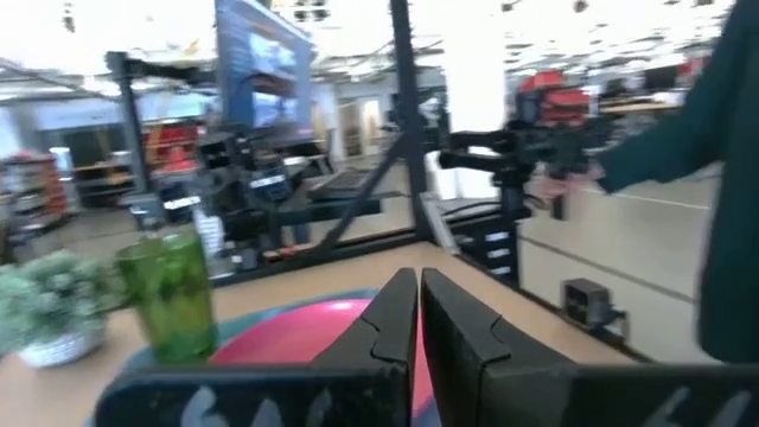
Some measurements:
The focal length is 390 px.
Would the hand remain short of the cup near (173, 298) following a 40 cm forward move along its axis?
No.
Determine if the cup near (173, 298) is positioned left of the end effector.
Yes.
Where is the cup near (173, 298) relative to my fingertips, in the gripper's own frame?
Left: 23.7 cm, down: 16.8 cm and forward: 26.0 cm.
